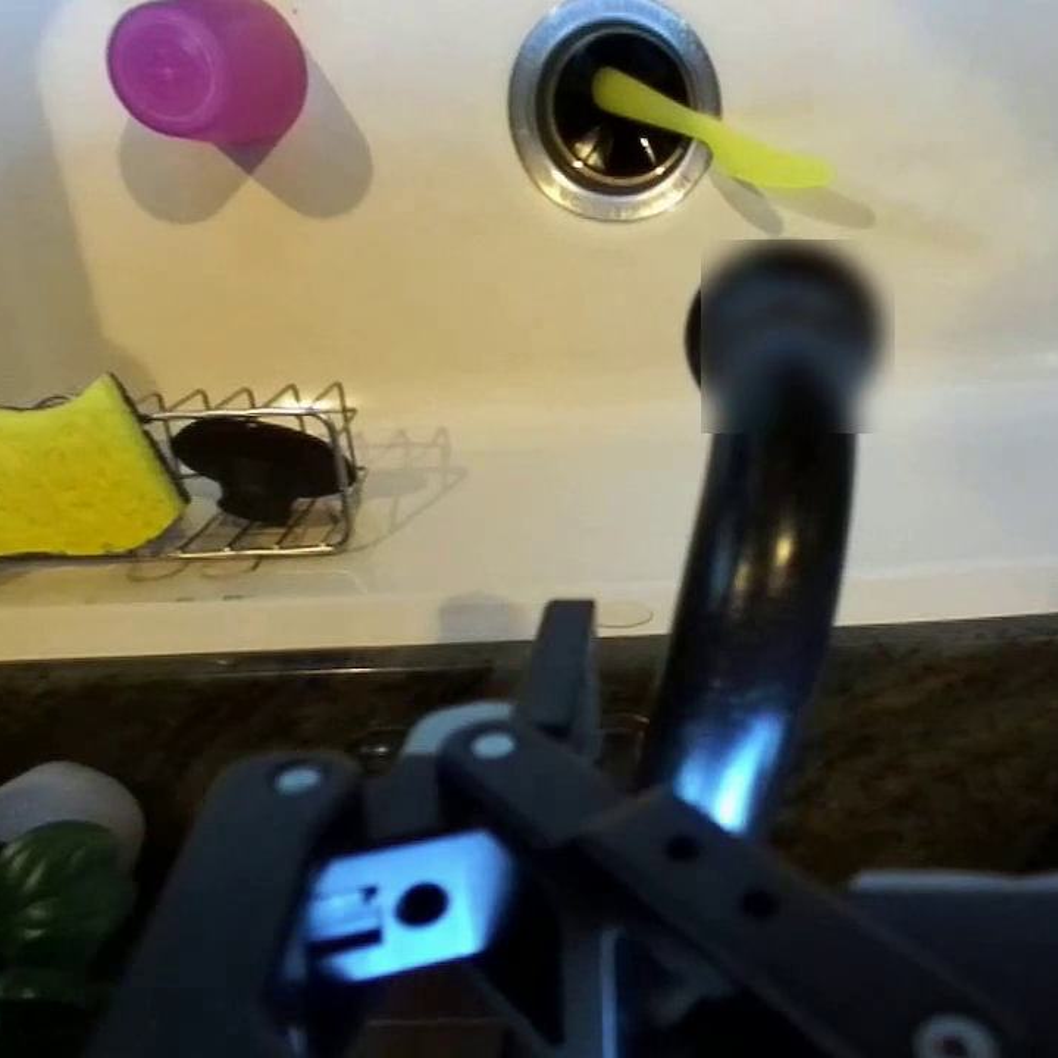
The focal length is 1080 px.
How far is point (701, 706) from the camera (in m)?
0.147
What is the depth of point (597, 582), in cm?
48.7
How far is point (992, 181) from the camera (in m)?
0.577
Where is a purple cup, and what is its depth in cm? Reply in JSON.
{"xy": [204, 68], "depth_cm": 48.3}
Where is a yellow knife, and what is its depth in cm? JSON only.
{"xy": [747, 144], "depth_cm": 56.2}
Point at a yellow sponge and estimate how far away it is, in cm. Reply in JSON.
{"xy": [34, 476], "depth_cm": 47.8}
